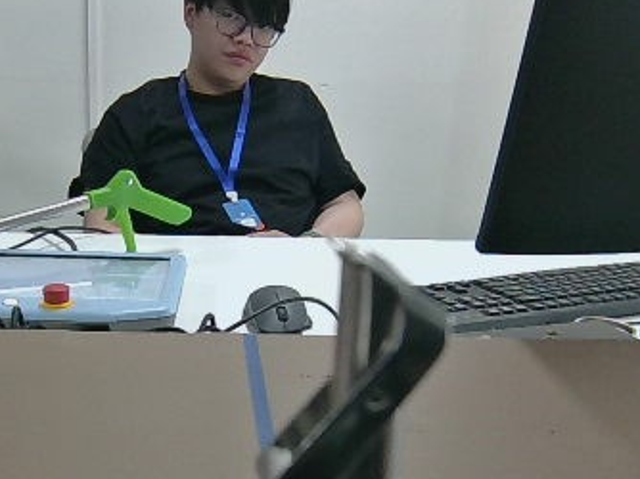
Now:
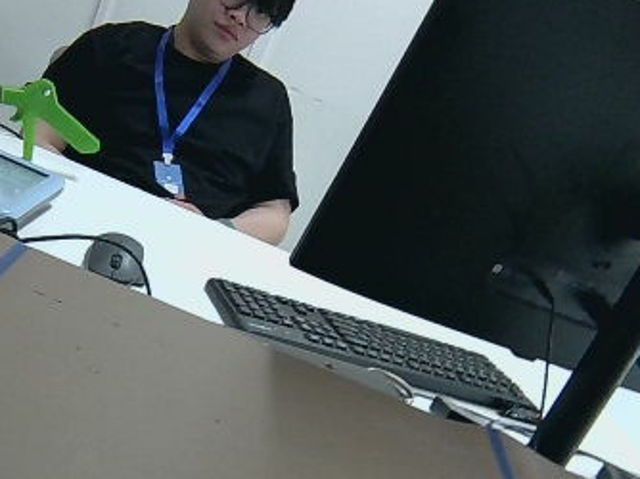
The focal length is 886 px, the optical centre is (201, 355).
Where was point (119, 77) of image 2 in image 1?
[157, 139]
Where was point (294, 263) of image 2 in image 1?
[482, 249]
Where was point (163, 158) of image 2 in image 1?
[229, 197]
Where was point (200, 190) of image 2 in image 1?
[274, 214]
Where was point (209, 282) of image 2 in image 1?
hidden
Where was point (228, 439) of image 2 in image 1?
[577, 446]
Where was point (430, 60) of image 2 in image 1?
[562, 5]
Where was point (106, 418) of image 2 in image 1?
[469, 472]
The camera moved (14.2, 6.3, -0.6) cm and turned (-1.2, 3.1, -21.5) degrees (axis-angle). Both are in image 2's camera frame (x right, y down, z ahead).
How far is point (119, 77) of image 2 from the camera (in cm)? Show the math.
Same point in image 1: (157, 139)
Lens distortion: small
With the camera's turn undone = (157, 139) rotated by (1.2, -3.1, 21.5) degrees = (196, 109)
Disparity in x = 196 - 119 = 77 px
Pixels from centre = 196 - 201 = -5 px
Depth = (focal length × move right - pixels from centre × move ahead) / disparity = (886 × 14.2 - (-5) × (-0.6)) / 77 = (12581.2 - 3) / 77 = 12578.2 / 77 = 163.4 cm
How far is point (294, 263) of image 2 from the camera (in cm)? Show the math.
Same point in image 1: (482, 249)
Lens distortion: small
With the camera's turn undone = (482, 249) rotated by (1.2, -3.1, 21.5) degrees = (454, 333)
Disparity in x = 454 - 294 = 160 px
Pixels from centre = 454 - 201 = 253 px
Depth = (focal length × move right - pixels from centre × move ahead) / disparity = (886 × 14.2 - 253 × (-0.6)) / 160 = (12581.2 - (-151.8)) / 160 = 12733 / 160 = 79.6 cm
